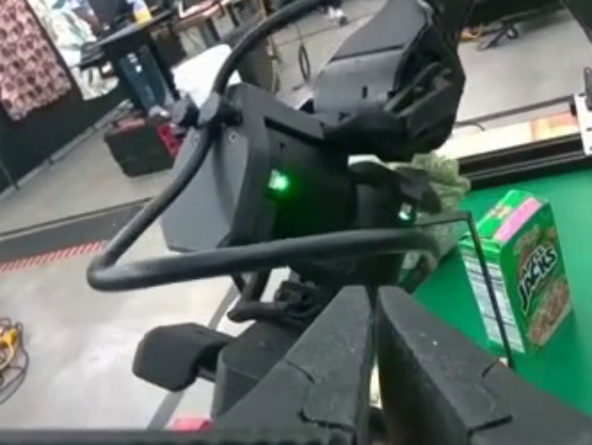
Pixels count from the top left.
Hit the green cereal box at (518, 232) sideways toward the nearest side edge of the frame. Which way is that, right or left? Right.
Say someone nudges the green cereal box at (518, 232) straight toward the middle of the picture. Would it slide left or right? Left.
